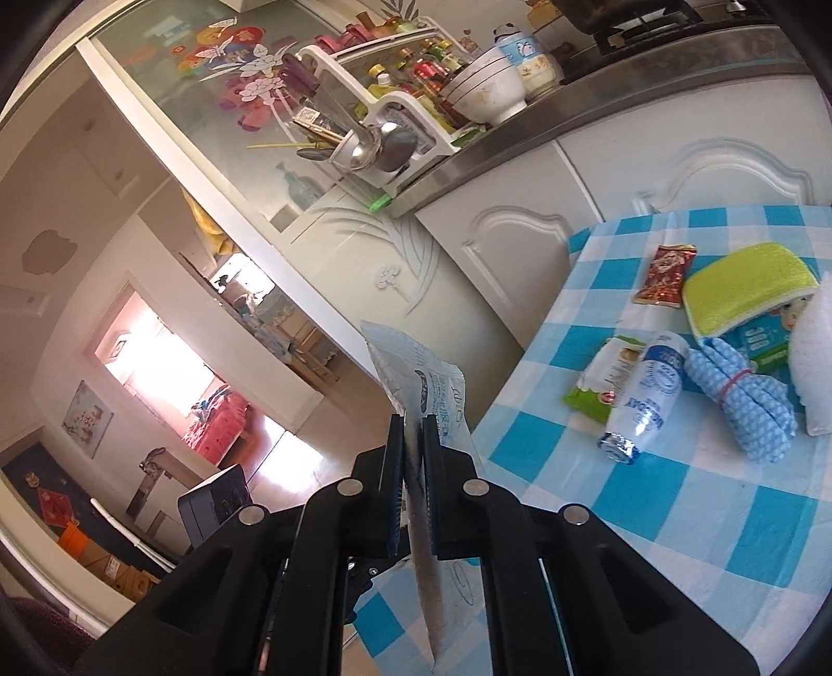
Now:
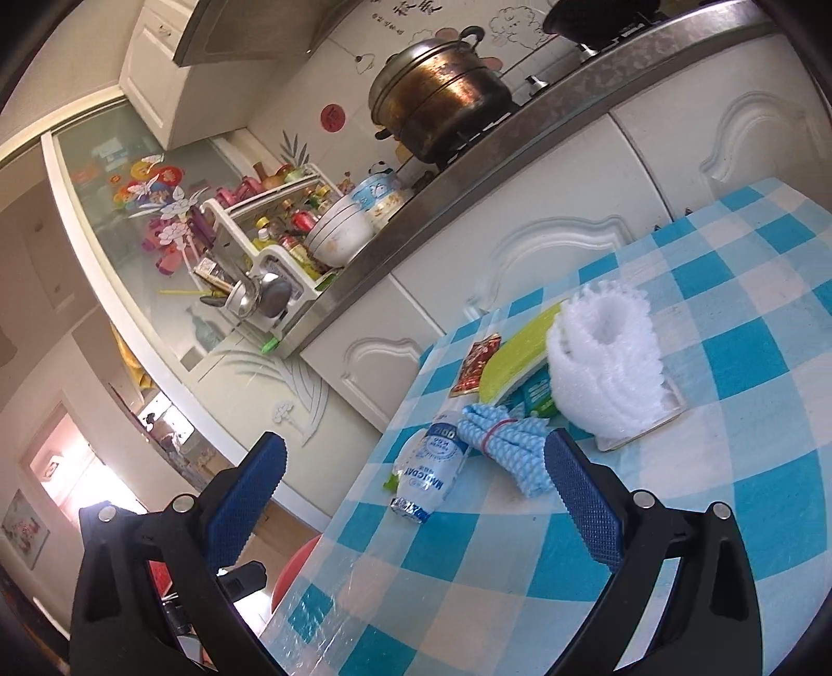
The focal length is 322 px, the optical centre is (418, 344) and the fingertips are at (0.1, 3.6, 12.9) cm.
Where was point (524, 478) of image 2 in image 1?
[762, 445]
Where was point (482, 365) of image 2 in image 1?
[680, 278]
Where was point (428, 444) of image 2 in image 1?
[654, 371]
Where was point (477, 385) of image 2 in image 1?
[675, 301]
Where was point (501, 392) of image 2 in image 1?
[724, 327]
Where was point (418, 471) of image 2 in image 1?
[645, 405]
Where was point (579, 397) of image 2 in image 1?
[831, 382]
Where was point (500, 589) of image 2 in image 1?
[701, 558]
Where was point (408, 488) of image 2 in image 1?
[631, 424]
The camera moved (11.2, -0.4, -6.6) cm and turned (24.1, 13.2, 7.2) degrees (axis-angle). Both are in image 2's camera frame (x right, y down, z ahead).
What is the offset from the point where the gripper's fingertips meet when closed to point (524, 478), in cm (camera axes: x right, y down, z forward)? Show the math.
In image 1: (762, 445)
Lens distortion: too large to triangulate
Depth by eye ≈ 17.7 cm
Right of the camera ≈ 6.5 cm
Down from the camera ≈ 8.2 cm
From the fingertips = (right, down, depth) - fingertips = (6.5, 8.2, 17.7) - (0.1, 3.6, 12.9) = (6.4, 4.6, 4.8) cm
Between the fingers? no
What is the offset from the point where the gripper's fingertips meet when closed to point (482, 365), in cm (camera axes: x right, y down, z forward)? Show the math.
In image 1: (680, 278)
Lens distortion: too large to triangulate
Depth by eye ≈ 34.6 cm
Right of the camera = (x - centre x) * depth / focal length = (482 - 418) * 34.6 / 322 = 6.9 cm
Down from the camera = (y - centre y) * depth / focal length = (365 - 344) * 34.6 / 322 = 2.3 cm
From the fingertips = (right, down, depth) - fingertips = (6.9, 2.3, 34.6) - (0.1, 3.6, 12.9) = (6.8, -1.3, 21.7) cm
Between the fingers? no
